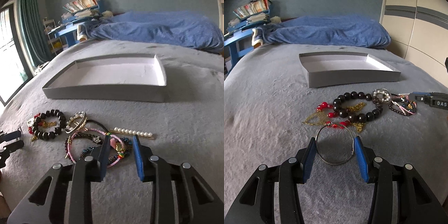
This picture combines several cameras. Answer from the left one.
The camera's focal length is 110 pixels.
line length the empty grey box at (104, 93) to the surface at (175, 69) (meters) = 0.24
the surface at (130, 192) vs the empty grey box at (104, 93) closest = surface at (130, 192)
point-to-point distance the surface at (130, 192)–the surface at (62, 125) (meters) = 0.15
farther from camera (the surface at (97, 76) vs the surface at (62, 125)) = surface at (97, 76)
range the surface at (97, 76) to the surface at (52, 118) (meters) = 0.17
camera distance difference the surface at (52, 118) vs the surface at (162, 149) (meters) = 0.08
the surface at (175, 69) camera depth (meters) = 0.27
